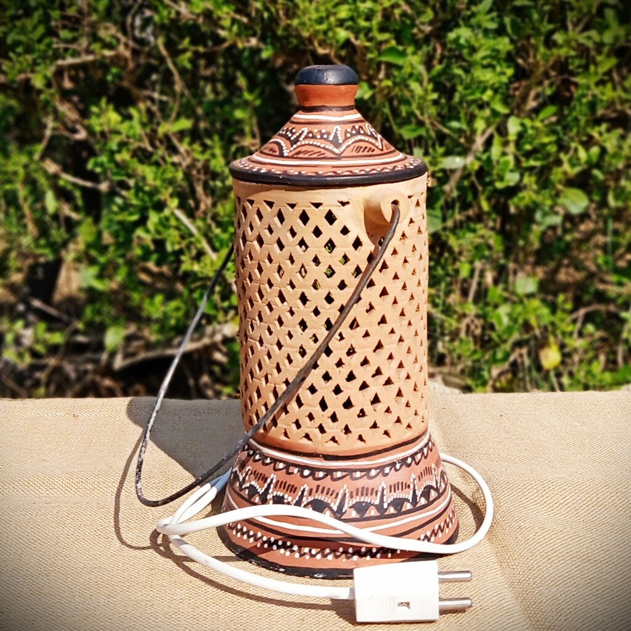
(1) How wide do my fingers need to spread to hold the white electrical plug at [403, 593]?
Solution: 2.7 cm.
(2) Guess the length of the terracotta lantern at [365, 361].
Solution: 26.0 cm.
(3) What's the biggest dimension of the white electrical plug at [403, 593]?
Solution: 5.6 cm.
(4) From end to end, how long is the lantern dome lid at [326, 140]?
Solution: 9.6 cm.
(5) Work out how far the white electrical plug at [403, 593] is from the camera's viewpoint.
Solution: 64.0 cm.
